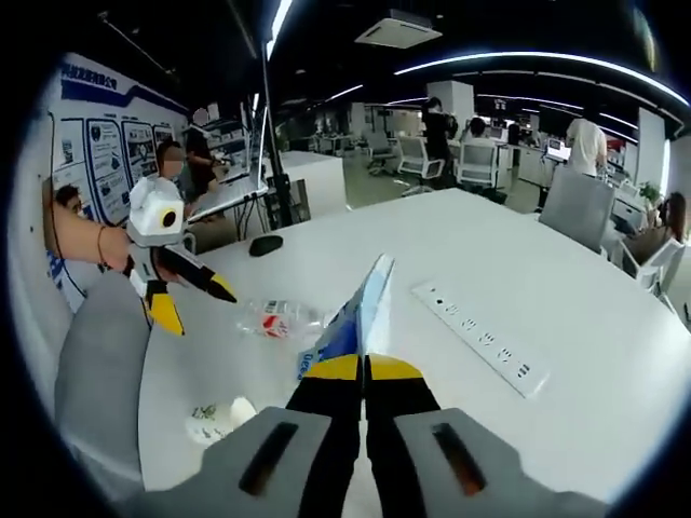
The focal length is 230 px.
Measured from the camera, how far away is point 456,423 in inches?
1.78

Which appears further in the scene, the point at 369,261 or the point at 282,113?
the point at 282,113

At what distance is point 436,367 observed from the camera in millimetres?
279

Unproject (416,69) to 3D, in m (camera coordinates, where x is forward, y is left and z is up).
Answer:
(3.862, -1.324, 4.154)

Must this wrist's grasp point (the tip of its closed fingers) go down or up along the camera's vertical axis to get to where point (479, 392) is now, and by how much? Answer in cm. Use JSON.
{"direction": "down", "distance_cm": 13.5}

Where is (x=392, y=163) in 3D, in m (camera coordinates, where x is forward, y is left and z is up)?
(4.300, -0.683, 1.752)

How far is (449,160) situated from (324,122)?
10.885 feet

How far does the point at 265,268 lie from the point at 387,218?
1.330ft

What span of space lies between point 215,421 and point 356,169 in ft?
16.657

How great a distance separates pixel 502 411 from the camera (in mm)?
194

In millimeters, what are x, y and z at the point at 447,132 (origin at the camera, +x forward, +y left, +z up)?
(2856, -1316, 1756)

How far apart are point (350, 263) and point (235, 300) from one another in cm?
28.7

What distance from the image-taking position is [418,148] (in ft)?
9.105

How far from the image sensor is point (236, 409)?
0.185m

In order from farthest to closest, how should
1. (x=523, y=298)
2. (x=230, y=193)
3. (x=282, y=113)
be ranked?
(x=282, y=113) → (x=230, y=193) → (x=523, y=298)

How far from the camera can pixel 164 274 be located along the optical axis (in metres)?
0.237

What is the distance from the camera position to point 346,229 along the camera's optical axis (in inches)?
26.86

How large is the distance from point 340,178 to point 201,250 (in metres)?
1.406

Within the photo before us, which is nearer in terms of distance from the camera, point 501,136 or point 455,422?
point 455,422

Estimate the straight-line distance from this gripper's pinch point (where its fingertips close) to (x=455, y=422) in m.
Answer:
0.084

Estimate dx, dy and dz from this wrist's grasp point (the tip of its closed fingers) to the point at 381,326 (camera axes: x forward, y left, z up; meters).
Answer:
(0.003, -0.003, 0.010)

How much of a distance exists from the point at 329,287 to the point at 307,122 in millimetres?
5330

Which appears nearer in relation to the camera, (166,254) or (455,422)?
(455,422)

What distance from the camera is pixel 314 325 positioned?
32.3 cm

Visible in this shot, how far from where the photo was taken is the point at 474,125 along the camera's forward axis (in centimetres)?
218.0

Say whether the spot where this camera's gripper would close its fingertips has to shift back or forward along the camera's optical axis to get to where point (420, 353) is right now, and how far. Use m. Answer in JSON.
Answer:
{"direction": "forward", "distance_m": 0.177}

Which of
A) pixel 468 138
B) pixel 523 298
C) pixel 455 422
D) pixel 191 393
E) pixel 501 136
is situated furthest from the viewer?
pixel 501 136
